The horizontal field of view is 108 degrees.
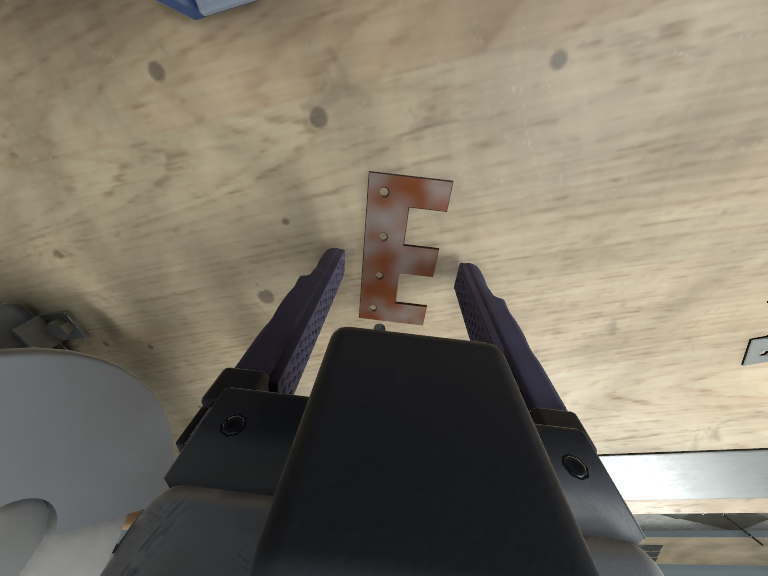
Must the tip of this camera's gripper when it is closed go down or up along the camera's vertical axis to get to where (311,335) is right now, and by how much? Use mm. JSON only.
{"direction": "down", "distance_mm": 30}

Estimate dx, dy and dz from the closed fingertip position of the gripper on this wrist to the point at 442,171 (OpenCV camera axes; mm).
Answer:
(22, -52, -15)

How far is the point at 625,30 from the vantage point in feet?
0.40

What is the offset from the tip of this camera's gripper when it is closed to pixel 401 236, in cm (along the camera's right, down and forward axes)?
(0.1, -2.0, 0.3)

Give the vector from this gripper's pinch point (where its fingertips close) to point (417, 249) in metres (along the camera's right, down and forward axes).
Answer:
(0.011, -0.012, 0.007)

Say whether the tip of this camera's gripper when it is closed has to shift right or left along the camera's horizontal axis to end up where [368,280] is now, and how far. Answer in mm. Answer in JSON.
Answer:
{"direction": "left", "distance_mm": 20}

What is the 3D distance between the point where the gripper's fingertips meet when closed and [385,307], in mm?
40

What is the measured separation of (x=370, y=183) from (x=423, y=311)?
0.09 metres

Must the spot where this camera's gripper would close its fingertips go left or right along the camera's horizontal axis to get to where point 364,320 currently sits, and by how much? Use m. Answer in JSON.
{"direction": "left", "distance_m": 0.024}

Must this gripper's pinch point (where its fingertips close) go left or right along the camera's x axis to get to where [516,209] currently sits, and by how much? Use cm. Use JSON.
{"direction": "right", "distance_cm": 6.6}

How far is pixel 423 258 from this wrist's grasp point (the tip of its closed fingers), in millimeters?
19

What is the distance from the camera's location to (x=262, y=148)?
15.3cm

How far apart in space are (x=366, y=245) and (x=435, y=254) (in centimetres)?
4.4

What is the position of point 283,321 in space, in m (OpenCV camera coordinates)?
(-0.036, 0.012, 0.100)

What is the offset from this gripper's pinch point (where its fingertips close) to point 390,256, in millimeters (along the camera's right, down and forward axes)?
(-6, -8, 10)

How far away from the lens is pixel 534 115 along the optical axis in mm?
138

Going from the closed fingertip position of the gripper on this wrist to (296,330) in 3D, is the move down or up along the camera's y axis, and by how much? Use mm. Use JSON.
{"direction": "down", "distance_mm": 27}

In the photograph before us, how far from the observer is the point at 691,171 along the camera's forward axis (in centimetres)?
14.6

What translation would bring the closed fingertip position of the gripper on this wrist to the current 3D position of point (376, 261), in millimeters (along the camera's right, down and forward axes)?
(-15, -5, 12)

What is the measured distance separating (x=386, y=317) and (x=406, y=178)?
3.74 inches
